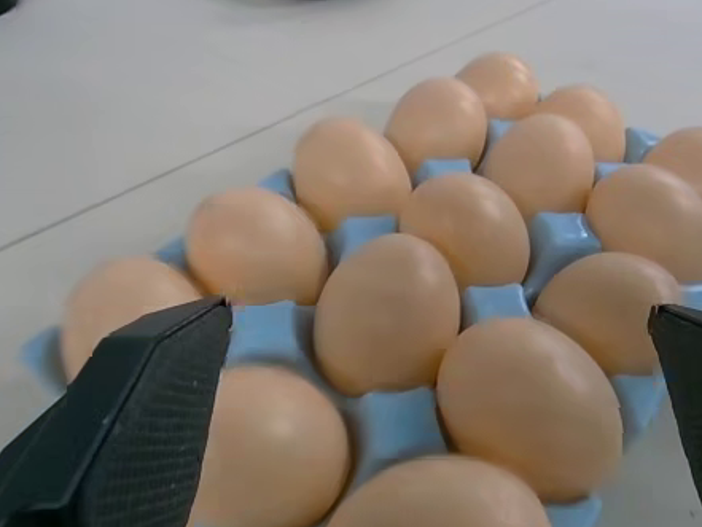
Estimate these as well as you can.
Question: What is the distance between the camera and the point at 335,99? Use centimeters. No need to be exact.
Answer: approximately 32 cm

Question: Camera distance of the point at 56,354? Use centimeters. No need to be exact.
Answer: approximately 17 cm

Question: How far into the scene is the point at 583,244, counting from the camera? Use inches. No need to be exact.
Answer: approximately 8 in

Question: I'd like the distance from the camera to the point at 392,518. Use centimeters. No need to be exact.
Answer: approximately 12 cm

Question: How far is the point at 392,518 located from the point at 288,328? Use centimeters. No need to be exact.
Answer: approximately 6 cm

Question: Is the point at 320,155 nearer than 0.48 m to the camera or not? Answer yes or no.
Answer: yes

